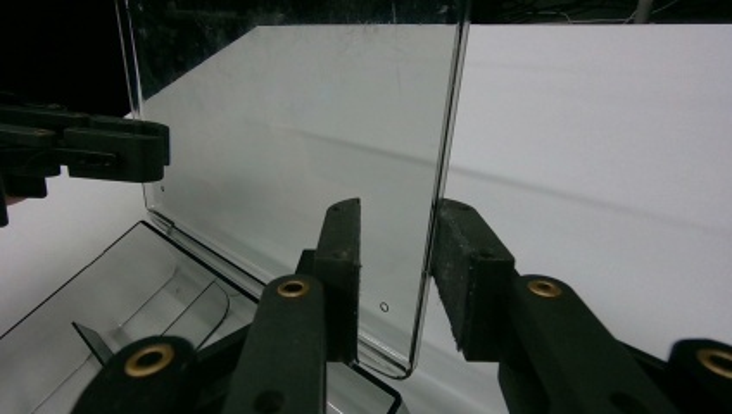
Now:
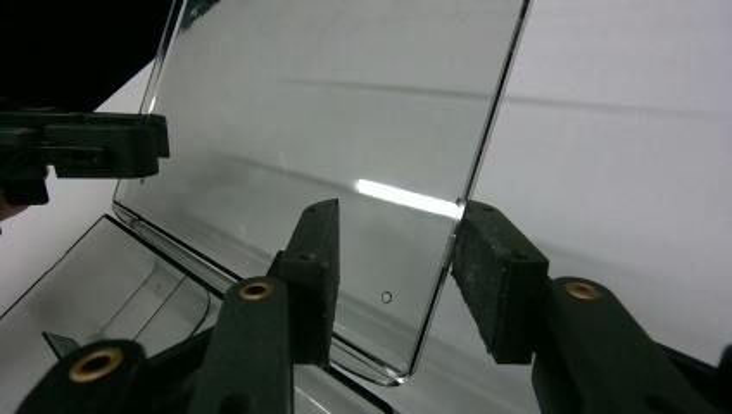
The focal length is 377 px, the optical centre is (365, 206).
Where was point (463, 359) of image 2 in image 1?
[443, 365]
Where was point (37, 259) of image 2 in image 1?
[56, 258]
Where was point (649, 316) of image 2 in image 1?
hidden
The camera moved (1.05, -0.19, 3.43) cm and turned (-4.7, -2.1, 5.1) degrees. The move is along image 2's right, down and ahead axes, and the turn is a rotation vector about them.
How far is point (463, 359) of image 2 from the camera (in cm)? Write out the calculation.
In image 1: (443, 365)
Lens distortion: small
Corrected for the turn = (443, 365) rotated by (4.7, 2.1, -5.1) degrees = (467, 323)
Parallax in y = 323 − 359 = -36 px
Pixels from centre = 323 − 206 = 117 px
Depth = (focal length × move down − pixels from centre × move ahead) / parallax = (377 × (-0.19) − 117 × 3.43) / (-36) = (-71.63 − 401.31) / (-36) = -472.94 / (-36) = 13.1 cm
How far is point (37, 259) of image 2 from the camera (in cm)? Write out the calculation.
In image 1: (56, 258)
Lens distortion: small
Corrected for the turn = (56, 258) rotated by (4.7, 2.1, -5.1) degrees = (86, 251)
Parallax in x = 86 − 37 = 49 px
Pixels from centre = 86 − 365 = -279 px
Depth = (focal length × move right − pixels from centre × move ahead) / parallax = (377 × 1.05 − (-279) × 3.43) / 49 = (395.85 − (-956.97)) / 49 = 1352.82 / 49 = 27.6 cm
